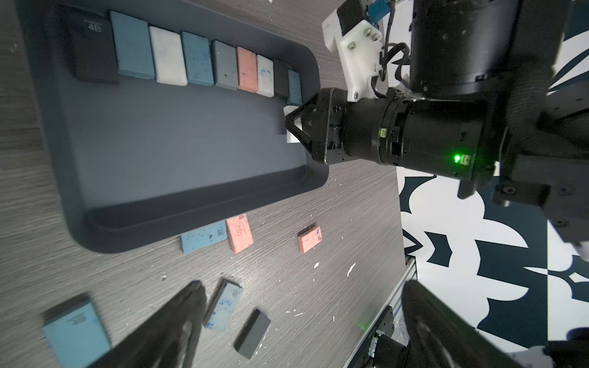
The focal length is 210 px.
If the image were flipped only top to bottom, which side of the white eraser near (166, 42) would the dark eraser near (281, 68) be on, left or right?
right
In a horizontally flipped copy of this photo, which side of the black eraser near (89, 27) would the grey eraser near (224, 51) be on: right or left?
left
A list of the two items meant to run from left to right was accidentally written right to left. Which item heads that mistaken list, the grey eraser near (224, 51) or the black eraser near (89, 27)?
the grey eraser
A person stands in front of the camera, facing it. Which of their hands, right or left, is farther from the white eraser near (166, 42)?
left
